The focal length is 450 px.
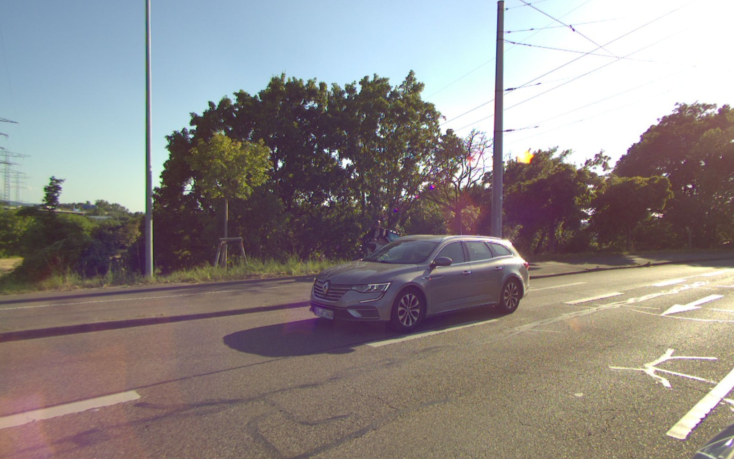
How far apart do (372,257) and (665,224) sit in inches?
2187

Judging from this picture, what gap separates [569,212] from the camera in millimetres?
24789

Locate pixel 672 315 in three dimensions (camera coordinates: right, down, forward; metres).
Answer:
(5.57, 1.52, 8.33)

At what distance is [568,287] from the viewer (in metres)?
12.4

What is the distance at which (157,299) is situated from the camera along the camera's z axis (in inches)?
329

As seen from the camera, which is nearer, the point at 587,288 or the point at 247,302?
the point at 247,302

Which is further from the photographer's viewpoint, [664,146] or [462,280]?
[664,146]

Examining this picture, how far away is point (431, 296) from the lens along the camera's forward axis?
7156mm

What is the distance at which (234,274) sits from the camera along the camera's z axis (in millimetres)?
11498

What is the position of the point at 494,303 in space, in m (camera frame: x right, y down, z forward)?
(2.40, 1.35, 8.50)

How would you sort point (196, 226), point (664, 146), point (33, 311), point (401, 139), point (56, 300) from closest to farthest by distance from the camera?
point (33, 311), point (56, 300), point (196, 226), point (401, 139), point (664, 146)

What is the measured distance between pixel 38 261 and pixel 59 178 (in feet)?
8.32

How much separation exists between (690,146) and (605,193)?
32.9 metres

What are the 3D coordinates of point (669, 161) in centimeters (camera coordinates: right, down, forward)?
(3497, -756, 5289)

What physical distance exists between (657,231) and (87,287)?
5908cm

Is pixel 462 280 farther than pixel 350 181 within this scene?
No

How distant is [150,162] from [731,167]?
51527 millimetres

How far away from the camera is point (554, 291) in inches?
458

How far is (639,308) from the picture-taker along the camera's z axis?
919cm

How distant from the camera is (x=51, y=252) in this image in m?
11.8

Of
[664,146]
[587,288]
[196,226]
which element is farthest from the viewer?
[664,146]

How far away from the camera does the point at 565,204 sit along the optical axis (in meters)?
24.2

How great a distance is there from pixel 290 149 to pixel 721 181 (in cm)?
4355
